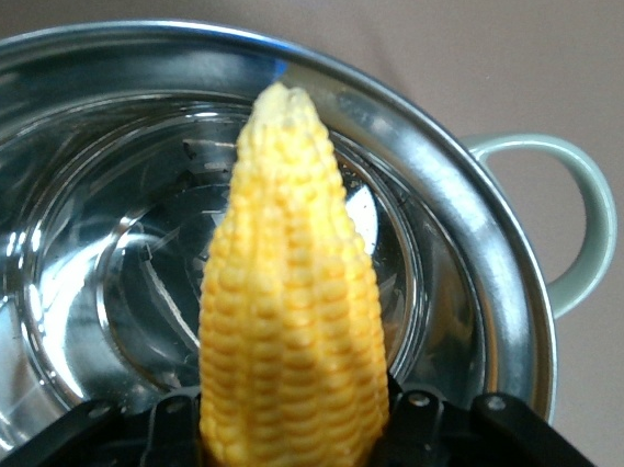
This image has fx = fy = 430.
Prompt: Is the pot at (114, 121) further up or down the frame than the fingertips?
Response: The pot at (114, 121) is further up in the frame.

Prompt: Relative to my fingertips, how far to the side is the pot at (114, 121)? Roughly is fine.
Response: My estimate is 70 millimeters to the left.

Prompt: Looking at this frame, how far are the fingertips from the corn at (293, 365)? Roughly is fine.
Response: I estimate 79 millimeters.

